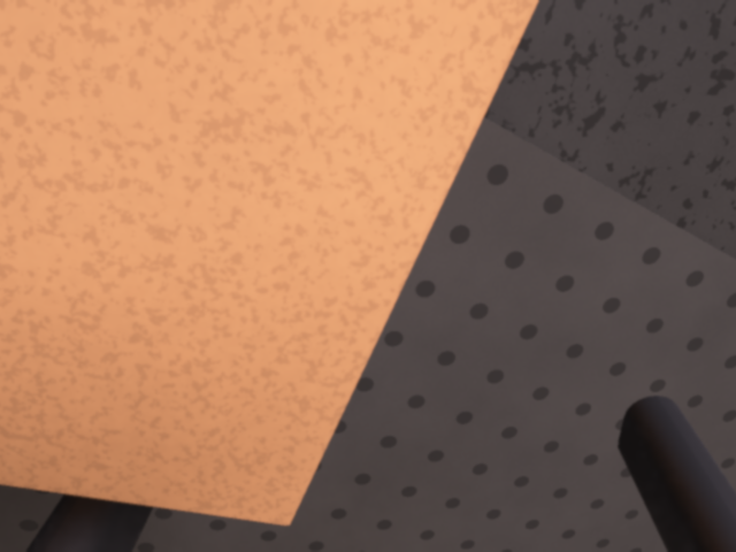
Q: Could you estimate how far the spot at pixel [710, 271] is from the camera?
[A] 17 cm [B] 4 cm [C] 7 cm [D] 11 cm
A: A
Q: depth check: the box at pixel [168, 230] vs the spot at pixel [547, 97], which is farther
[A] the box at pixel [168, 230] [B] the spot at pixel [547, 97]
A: B
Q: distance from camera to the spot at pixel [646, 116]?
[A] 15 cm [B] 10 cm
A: A
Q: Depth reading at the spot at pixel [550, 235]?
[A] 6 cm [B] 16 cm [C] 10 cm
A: B
